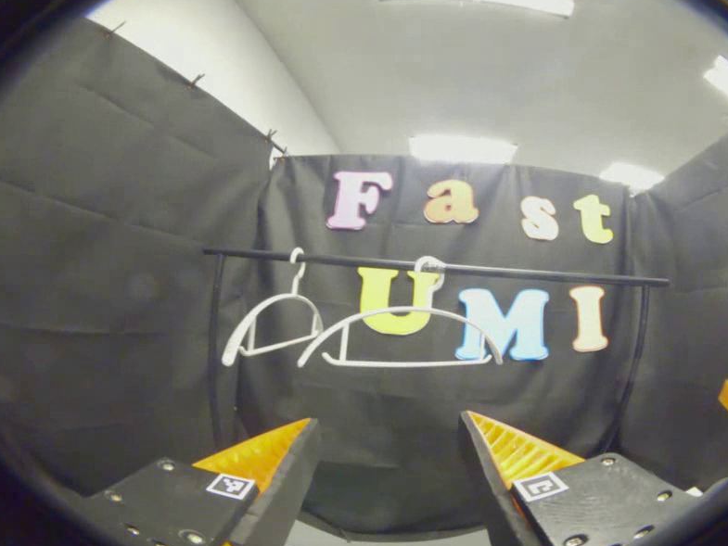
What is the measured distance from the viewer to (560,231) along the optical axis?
1252 mm

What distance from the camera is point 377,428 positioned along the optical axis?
1.187 m

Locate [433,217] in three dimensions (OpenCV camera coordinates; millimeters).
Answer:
(342, -314, 1414)

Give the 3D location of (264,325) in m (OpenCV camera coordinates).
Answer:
(-0.478, 0.286, 1.347)

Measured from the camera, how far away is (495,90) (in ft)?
6.410

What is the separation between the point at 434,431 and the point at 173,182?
5.684 ft

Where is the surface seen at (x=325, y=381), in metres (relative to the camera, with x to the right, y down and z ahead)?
(-0.186, 0.562, 1.269)

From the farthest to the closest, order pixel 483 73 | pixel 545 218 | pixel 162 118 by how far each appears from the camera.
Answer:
pixel 483 73
pixel 545 218
pixel 162 118

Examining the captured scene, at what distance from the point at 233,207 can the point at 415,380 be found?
1.335 metres

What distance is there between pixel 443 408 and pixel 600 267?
111.8cm

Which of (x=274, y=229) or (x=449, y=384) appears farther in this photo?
(x=274, y=229)

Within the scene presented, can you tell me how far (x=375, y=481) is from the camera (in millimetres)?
1114

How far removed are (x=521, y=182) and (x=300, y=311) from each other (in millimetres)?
1367

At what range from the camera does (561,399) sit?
41.87 inches

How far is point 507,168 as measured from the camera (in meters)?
1.394

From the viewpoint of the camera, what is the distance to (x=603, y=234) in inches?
46.53

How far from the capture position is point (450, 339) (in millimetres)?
1268

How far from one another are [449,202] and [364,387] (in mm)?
1092

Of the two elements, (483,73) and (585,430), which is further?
(483,73)

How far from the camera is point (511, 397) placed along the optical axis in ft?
3.660

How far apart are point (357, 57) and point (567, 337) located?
2.780 m

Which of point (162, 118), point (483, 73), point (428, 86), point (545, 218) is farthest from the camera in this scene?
point (428, 86)

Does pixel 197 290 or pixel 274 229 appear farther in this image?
pixel 274 229
